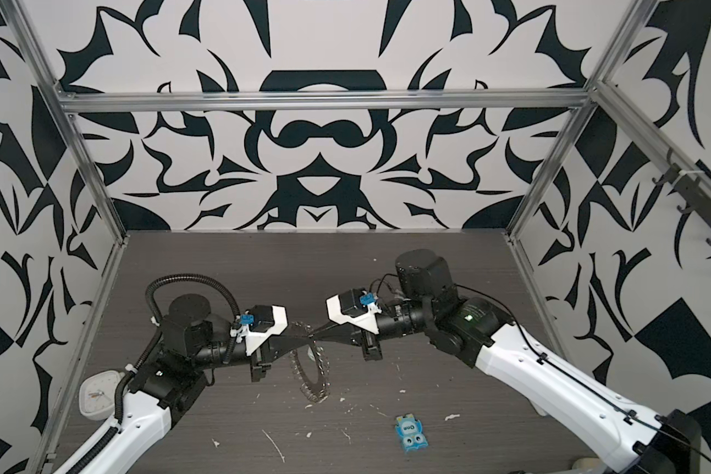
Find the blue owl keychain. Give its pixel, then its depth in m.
(410, 430), 0.850 m
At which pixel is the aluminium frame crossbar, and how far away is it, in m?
(65, 100), 0.928 m
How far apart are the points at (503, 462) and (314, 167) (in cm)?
80.4
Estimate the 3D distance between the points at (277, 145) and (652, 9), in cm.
79.6
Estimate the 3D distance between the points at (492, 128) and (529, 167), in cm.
18.2
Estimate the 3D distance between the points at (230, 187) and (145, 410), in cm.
74.3
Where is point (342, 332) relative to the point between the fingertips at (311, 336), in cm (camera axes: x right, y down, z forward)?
4.5, -1.2, -4.1
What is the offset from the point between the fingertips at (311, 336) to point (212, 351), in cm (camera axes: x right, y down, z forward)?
-14.8, 1.5, -4.4
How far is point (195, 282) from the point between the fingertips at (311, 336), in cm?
22.5
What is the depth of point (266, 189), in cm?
115.3
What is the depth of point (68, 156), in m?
1.027
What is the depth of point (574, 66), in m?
0.912
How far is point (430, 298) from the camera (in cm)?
57.1
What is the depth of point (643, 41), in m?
0.815
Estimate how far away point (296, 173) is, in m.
1.112
